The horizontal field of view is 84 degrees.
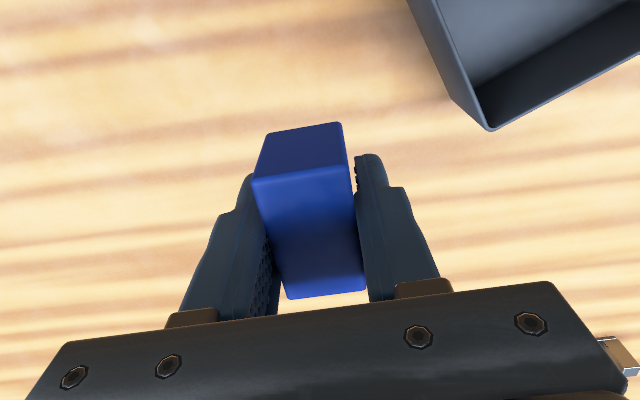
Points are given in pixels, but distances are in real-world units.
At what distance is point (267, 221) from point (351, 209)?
0.03m

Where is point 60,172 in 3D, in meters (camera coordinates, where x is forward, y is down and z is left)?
(0.337, -0.026, 0.244)

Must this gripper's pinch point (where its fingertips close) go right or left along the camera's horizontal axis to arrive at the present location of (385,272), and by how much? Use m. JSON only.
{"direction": "right", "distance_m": 0.017}

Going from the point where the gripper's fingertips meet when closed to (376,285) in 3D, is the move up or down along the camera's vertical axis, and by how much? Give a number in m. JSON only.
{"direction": "down", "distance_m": 0.024}

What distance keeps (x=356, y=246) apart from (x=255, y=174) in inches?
1.59

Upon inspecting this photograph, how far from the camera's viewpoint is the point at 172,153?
327mm

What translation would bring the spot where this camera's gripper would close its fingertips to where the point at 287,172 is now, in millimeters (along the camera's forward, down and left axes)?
(-48, -5, 8)

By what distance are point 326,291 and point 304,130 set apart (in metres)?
0.06

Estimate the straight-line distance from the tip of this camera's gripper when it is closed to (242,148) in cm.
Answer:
19.0

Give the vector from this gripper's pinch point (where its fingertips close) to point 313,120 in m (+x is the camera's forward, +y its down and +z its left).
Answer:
(0.158, -0.066, 0.004)

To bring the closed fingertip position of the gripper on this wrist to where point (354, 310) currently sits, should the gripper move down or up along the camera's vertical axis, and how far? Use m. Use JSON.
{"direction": "down", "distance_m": 0.024}

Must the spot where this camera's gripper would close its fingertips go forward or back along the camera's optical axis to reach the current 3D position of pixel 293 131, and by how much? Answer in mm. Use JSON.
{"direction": "back", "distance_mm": 19}

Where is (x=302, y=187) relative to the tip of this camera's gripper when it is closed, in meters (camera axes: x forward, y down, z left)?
(-0.047, 0.000, 0.004)

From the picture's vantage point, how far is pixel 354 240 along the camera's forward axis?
117mm

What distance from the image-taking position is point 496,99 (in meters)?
0.26

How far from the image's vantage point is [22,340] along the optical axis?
464 millimetres

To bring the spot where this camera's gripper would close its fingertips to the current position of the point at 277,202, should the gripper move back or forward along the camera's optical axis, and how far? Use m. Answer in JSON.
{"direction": "back", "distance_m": 0.044}

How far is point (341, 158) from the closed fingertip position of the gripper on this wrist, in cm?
4.8

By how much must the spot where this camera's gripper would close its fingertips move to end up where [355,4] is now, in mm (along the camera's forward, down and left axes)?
(112, -142, -28)

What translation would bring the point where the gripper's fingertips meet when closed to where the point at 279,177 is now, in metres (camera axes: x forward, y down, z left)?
(-0.048, -0.003, 0.010)
